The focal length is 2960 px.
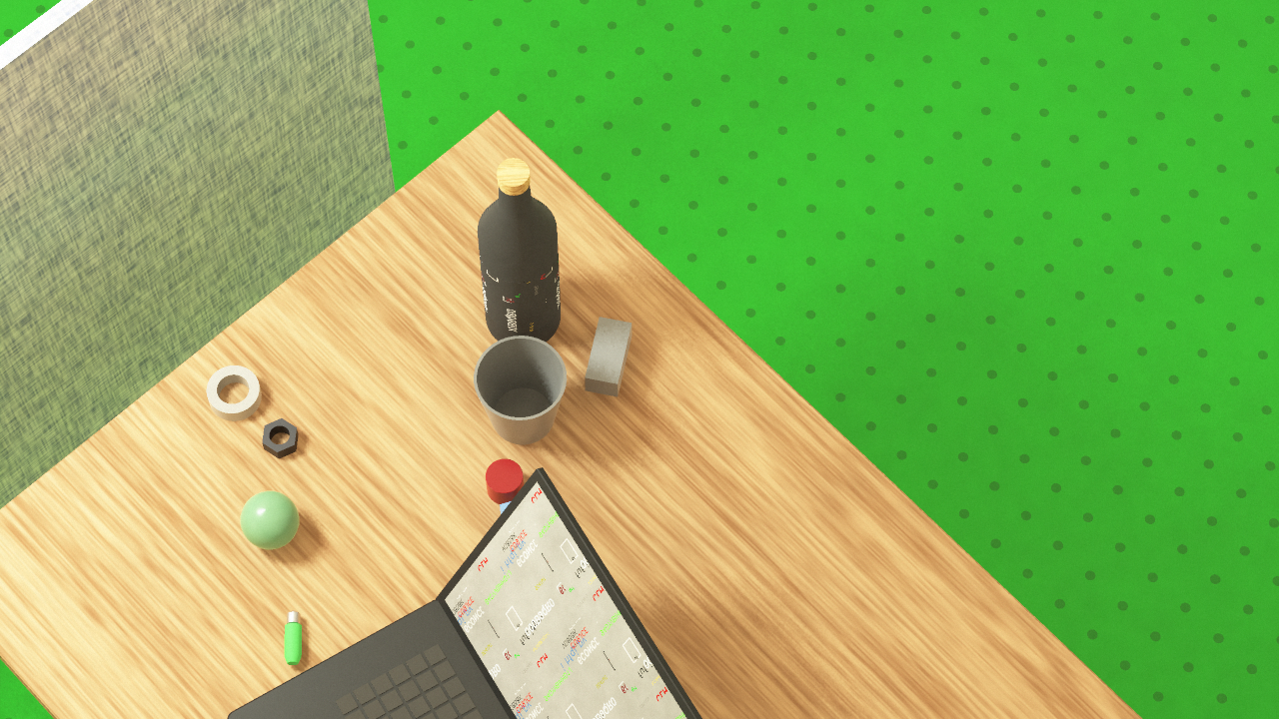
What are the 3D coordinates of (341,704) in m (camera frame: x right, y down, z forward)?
(-0.282, 0.326, 2.793)

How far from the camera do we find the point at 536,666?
2749mm

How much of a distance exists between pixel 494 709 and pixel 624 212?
45.00 inches

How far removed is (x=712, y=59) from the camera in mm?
3901

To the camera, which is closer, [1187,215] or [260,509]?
[260,509]

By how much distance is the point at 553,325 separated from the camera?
9.681 ft

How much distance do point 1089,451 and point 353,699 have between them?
1.220 m

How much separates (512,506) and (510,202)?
0.925 feet

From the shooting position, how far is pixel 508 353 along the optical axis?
113.66 inches

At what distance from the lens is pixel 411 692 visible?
2.799 metres

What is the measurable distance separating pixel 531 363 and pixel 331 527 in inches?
9.93

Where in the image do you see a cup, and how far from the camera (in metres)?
(521, 387), 2.943 metres

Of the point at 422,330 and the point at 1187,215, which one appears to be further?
the point at 1187,215

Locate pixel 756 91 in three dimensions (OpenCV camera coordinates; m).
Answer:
(0.154, -0.352, 3.881)

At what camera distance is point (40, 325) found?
10.473 ft

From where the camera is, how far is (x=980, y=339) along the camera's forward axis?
3.731 m

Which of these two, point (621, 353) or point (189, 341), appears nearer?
point (621, 353)

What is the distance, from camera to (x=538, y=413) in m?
2.836
